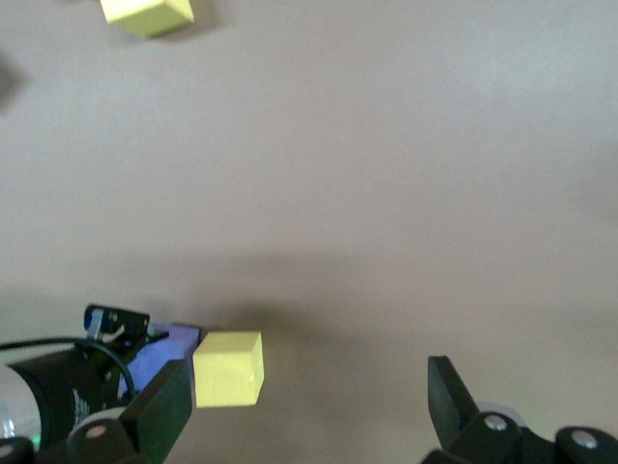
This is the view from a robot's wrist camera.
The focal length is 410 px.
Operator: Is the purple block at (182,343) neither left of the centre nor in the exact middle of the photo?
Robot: no
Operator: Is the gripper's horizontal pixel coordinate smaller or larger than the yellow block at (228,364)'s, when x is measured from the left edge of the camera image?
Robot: larger
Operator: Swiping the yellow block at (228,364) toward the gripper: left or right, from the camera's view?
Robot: right
